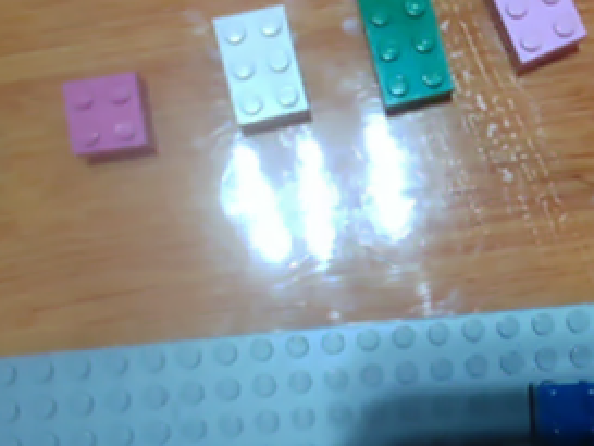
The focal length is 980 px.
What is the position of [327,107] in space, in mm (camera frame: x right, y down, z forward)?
(7, -26, 227)

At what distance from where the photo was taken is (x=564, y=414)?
20.4 cm

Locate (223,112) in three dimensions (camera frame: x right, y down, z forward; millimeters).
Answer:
(-17, -25, 228)

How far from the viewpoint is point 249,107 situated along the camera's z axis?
0.218 meters

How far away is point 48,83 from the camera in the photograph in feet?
0.761

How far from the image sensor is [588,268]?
0.718 feet

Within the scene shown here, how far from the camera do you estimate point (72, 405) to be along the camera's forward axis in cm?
22.4

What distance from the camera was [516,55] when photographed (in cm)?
21.7

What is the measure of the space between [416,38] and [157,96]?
0.060m

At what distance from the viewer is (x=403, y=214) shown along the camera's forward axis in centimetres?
22.3

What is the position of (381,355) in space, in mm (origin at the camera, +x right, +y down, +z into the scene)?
(19, 30, 219)

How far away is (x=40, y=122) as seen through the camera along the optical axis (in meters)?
0.231

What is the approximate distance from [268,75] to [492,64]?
0.052 meters

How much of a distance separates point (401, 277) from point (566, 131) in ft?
0.167

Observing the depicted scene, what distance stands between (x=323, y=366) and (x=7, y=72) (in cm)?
9.7

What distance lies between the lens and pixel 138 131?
21.8cm

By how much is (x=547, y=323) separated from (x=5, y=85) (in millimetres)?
133

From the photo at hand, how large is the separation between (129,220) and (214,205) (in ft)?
0.063
